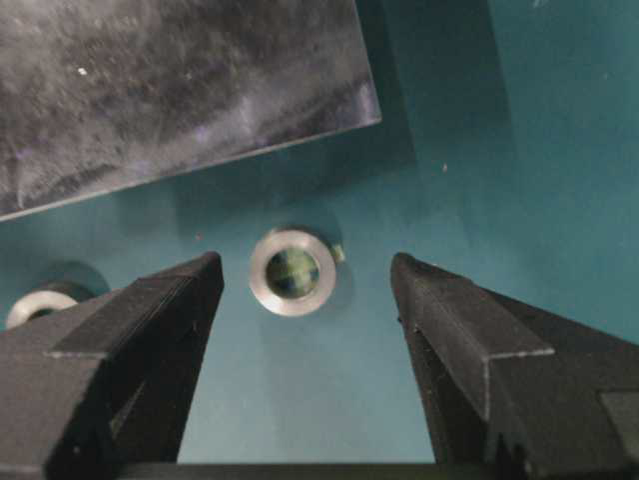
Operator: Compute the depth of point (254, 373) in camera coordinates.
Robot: Somewhere near 201 millimeters.
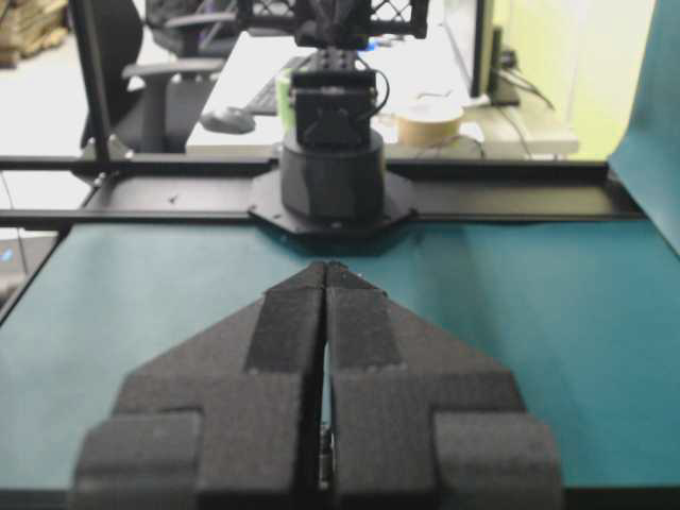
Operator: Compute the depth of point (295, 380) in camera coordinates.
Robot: Somewhere near 93 millimeters.
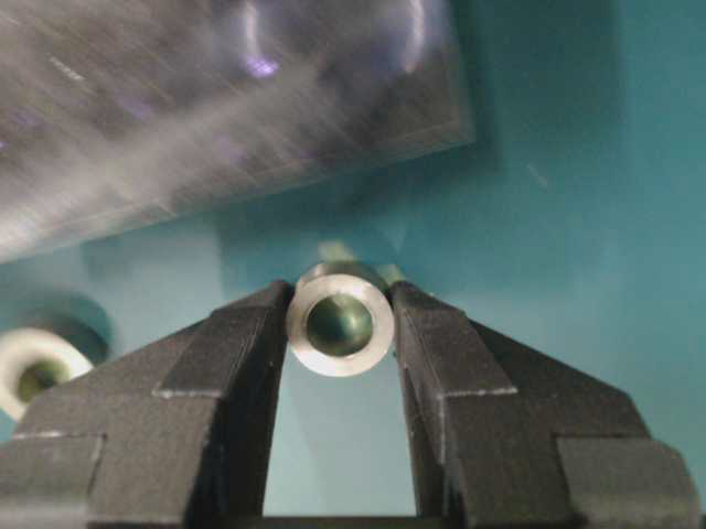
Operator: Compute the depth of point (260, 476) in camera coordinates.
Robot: Somewhere near 133 millimeters.
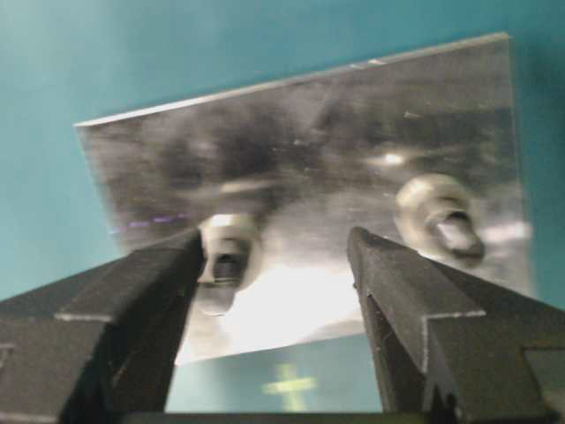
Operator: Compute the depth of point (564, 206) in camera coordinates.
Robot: Somewhere near 233 millimeters.
